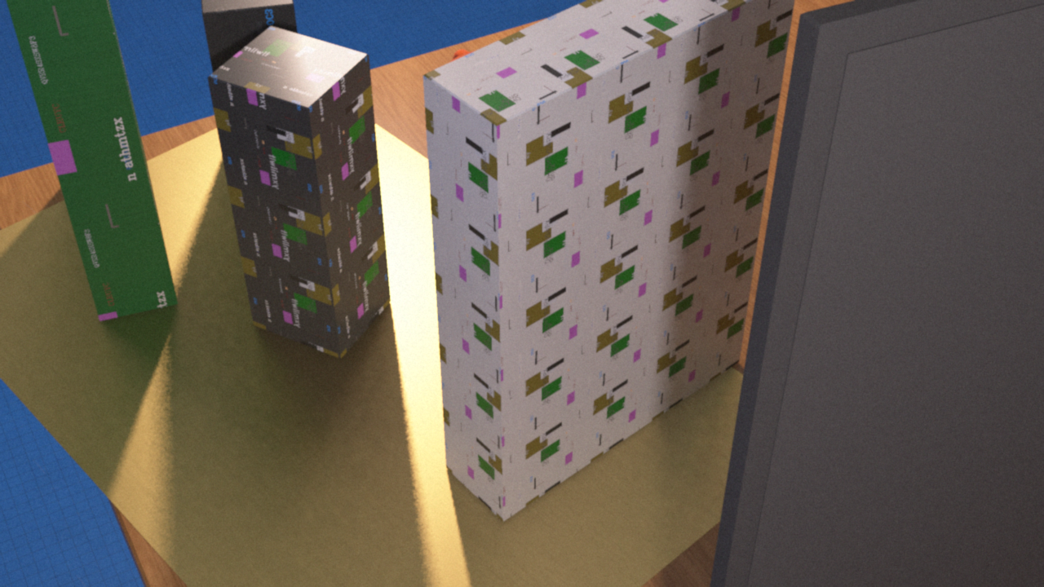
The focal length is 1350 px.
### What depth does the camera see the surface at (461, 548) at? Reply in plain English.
Looks like 80.1 cm.

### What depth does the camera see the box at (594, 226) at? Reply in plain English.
Looks like 71.4 cm.

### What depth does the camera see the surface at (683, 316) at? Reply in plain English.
Looks like 82.9 cm.

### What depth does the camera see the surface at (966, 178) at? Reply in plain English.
Looks like 36.0 cm.

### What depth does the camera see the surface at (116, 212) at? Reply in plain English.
Looks like 89.0 cm.

